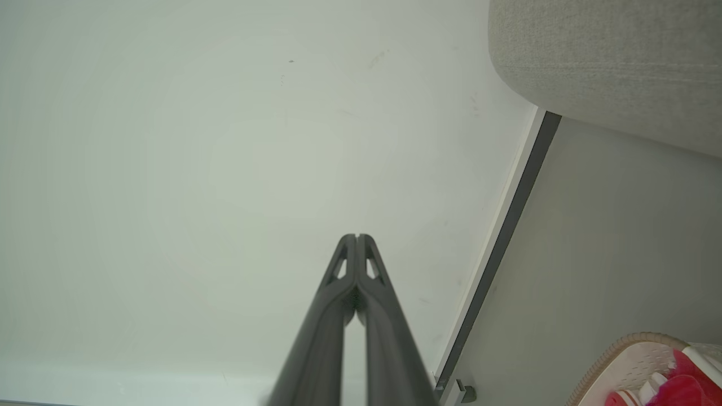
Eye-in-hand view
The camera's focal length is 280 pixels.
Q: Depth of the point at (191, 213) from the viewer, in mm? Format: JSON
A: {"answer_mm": 672}
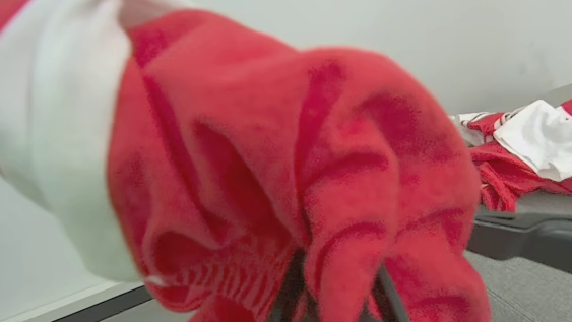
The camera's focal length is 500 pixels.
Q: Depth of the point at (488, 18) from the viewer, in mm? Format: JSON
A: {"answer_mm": 1091}
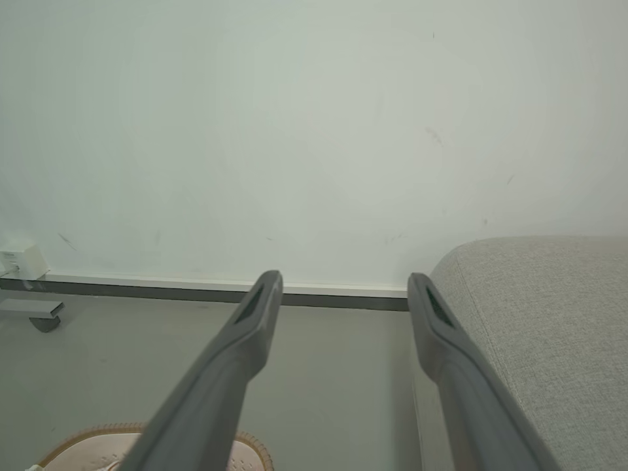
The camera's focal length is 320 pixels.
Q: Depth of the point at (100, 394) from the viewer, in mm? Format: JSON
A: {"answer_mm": 648}
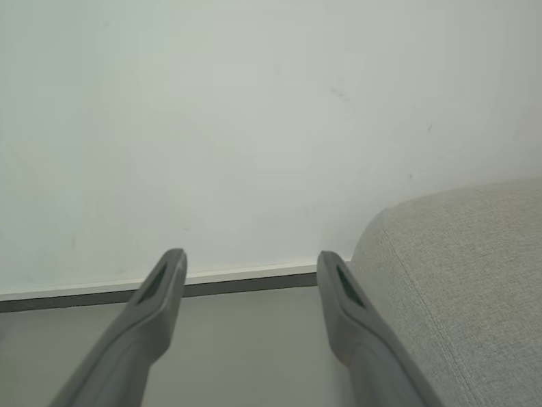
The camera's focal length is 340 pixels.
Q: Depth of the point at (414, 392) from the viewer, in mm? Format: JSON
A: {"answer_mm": 61}
